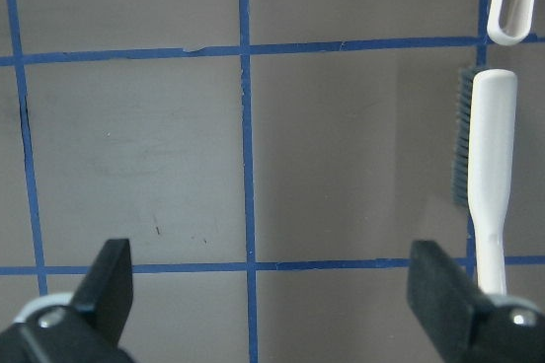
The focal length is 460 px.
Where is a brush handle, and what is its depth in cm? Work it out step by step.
Location: (493, 106)
Endpoints: (468, 179), (510, 182)
Apparent size = √((510 - 468)² + (182 - 179)²) = 42 px
Actual size ≈ 3.9 cm
Distance = focal length × actual size / apparent size = 460 × 3.9 / 42 = 42.7 cm
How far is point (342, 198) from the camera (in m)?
0.48
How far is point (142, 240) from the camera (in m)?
0.49
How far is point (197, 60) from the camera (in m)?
0.47
